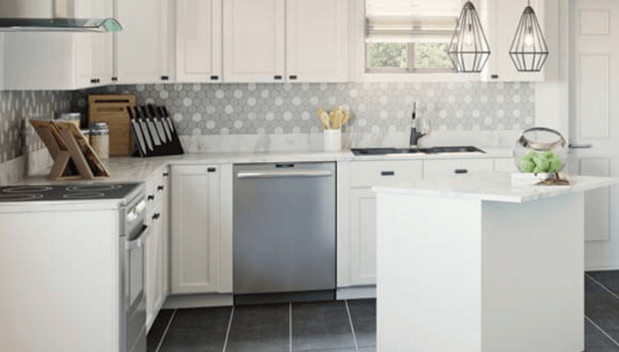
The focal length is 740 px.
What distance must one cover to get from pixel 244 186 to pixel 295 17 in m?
1.27

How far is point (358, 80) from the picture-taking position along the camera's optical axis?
18.1 feet

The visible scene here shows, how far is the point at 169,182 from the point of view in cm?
488

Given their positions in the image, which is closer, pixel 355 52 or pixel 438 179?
pixel 438 179

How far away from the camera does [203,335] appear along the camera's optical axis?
14.5ft

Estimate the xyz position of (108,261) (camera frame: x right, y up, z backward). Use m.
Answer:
(-0.88, -0.37, -3.20)

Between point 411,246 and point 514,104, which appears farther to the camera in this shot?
point 514,104

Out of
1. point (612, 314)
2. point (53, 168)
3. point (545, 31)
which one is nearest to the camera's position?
point (53, 168)

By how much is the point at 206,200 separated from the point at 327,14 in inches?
62.4

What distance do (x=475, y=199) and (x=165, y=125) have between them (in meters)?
2.68

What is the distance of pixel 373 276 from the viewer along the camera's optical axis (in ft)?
16.8

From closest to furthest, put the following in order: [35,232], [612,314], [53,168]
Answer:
[35,232]
[53,168]
[612,314]

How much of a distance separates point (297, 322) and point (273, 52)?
6.20 ft

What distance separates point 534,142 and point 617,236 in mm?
2484

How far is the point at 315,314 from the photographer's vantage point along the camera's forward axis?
4.85 m

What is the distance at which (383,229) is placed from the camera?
12.3 ft

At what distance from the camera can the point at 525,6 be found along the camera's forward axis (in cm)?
543

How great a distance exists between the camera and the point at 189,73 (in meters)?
5.15

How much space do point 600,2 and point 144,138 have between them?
3.66 metres

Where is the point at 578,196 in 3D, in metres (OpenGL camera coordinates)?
(1.41, -0.11, -3.86)

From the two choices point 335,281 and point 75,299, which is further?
point 335,281

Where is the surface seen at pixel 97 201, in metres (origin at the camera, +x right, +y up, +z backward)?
(-0.92, -0.11, -3.20)

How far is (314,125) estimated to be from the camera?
5.61 meters
